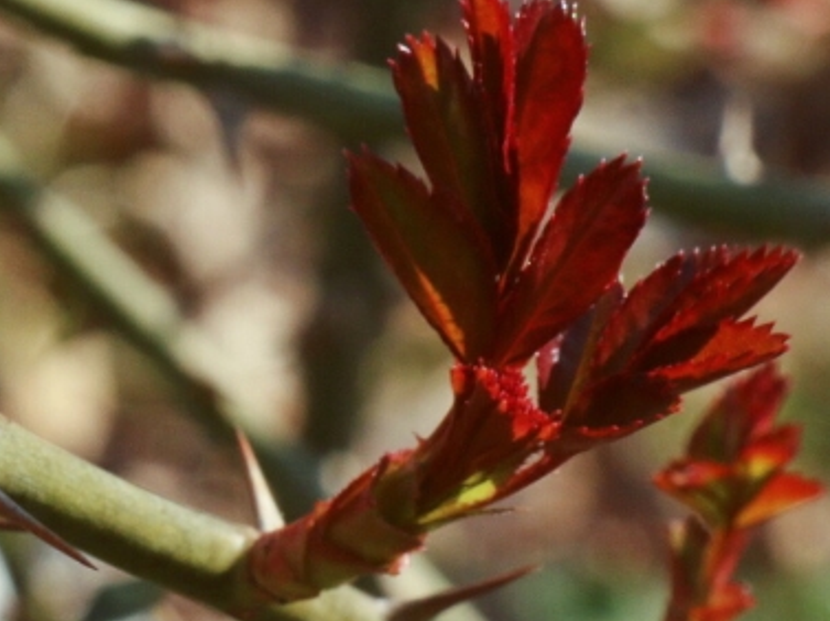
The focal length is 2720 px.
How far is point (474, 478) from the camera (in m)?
0.14
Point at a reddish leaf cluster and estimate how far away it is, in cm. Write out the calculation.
Pixel: (518, 291)
Edges: (399, 560), (580, 23)
Size in the image = √((580 - 399)² + (560 - 23)²) = 567 px
True size ≈ 2.9 cm
Distance from the camera = focal length · true size / size in the image = 2720 · 2.9 / 567 = 13.9 cm
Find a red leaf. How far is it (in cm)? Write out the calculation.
Pixel: (544, 102)
Edges: (531, 238), (553, 3)
Size in the image = √((553 - 531)² + (238 - 3)²) = 236 px
True size ≈ 1.2 cm
Distance from the camera = focal length · true size / size in the image = 2720 · 1.2 / 236 = 13.8 cm
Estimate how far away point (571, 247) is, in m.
0.14
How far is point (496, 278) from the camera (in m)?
0.14
